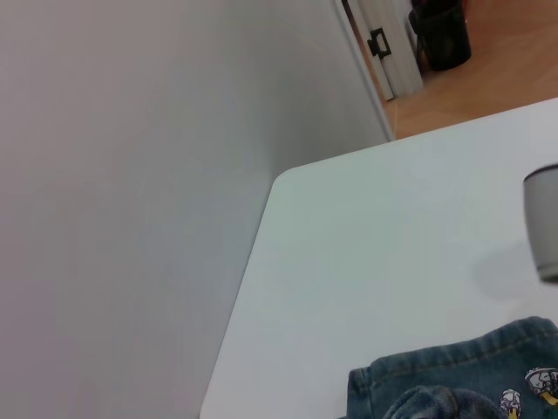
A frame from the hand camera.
how far apart the surface at x=351, y=14 and the surface at x=332, y=298
(A) 337 cm
(B) 160 cm
(B) 160 cm
how far apart the surface at x=298, y=133 and the surface at x=480, y=79
(A) 122 cm
(B) 74 cm
(C) 200 cm
(A) 122 cm
how far apart the surface at x=554, y=77 and the surface at x=91, y=76
(A) 160 cm
(B) 345 cm
(A) 160 cm
Distance of the surface at x=91, y=76 from camera < 30 cm?
(A) No
(B) Yes
(A) No
In this picture, how far from the camera is the surface at x=441, y=71?
(A) 96 cm
(B) 408 cm
(C) 842 cm
(D) 198 cm
(D) 198 cm
Is the distance from the camera to the surface at x=554, y=77 greater than the distance to the surface at x=332, y=298?
(A) No
(B) Yes
(B) Yes
Quick sanity check: the surface at x=298, y=133 more than 50 cm out from the camera?
(A) Yes
(B) No
(A) Yes
Please tell me the depth of the surface at x=480, y=79 as seen from the camera.
(A) 182 cm
(B) 126 cm
(C) 264 cm
(A) 182 cm
